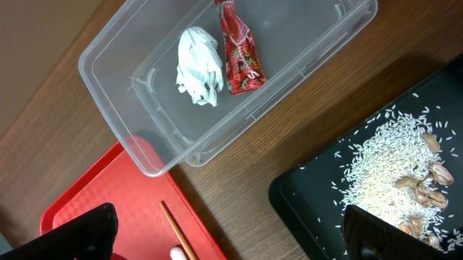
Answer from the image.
Horizontally, the white tissue near [200, 62] is offset from the gripper to the left.
Horizontally, the red wrapper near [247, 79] is offset from the gripper to the right.
Horizontally, the black tray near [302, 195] is offset from the gripper to the right.
Counting only the direction the gripper points, the black tray is ahead of the jaw tips by 0.17 metres.
The forward distance from the fingertips along the gripper's pointing direction to the red wrapper is 0.23 metres.
In the gripper's forward direction, the gap from the tips to the white tissue near [200, 62] measures 0.25 metres.
